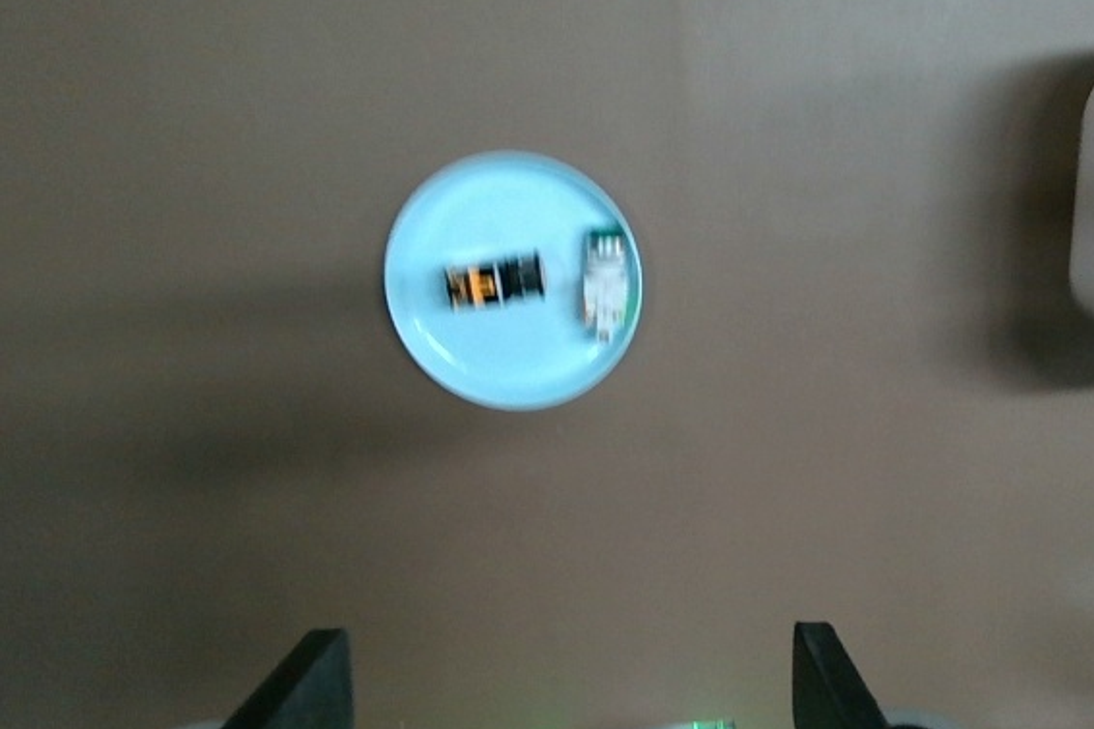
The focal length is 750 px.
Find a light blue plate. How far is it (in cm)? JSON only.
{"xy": [526, 354], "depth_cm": 57.2}
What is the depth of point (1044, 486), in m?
0.625
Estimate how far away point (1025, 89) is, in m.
0.527
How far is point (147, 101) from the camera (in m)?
0.510
